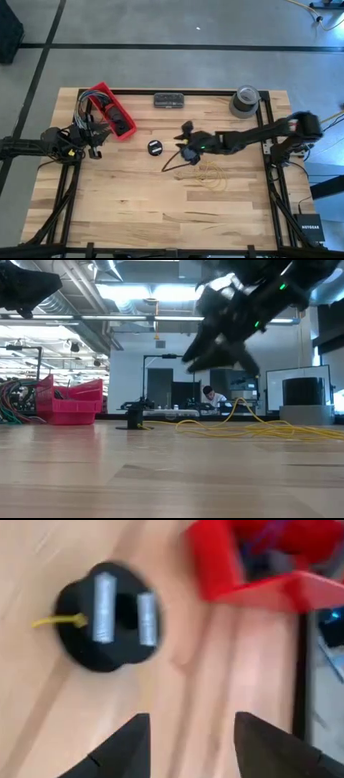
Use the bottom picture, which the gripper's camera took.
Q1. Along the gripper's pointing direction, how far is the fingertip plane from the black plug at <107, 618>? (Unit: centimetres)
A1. Still 10 cm.

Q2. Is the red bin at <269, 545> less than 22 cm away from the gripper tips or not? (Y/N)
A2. N

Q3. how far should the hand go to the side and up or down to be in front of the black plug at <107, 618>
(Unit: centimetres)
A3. 4 cm to the left and 2 cm up.

